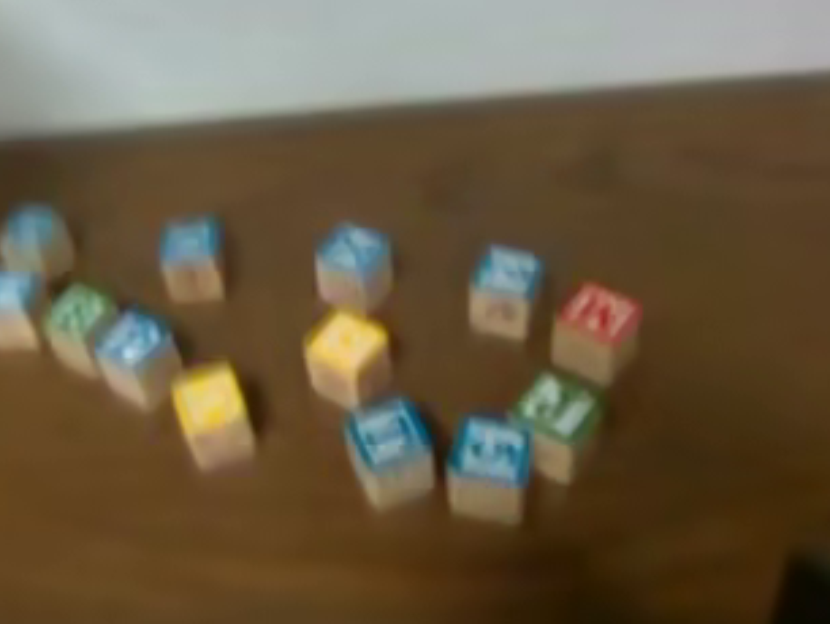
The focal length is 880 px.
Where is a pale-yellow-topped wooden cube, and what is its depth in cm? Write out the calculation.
Pixel: (351, 340)
Edge pixels: (307, 359), (389, 359)
Apparent size = 389 - 307 = 82 px
Physical size ≈ 3.9 cm
Distance from the camera = focal length × physical size / apparent size = 880 × 3.9 / 82 = 41.9 cm
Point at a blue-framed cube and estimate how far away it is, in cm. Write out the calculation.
Pixel: (356, 275)
Edge pixels: (315, 267), (391, 267)
Apparent size = 391 - 315 = 76 px
Physical size ≈ 4.0 cm
Distance from the camera = focal length × physical size / apparent size = 880 × 4.0 / 76 = 46.3 cm
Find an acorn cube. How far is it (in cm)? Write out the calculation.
Pixel: (134, 351)
Edge pixels: (120, 395), (157, 320)
Apparent size = √((157 - 120)² + (395 - 320)²) = 84 px
Physical size ≈ 4.3 cm
Distance from the camera = focal length × physical size / apparent size = 880 × 4.3 / 84 = 45.0 cm
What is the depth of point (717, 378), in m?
0.411
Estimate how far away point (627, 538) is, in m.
0.364
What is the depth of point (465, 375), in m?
0.433
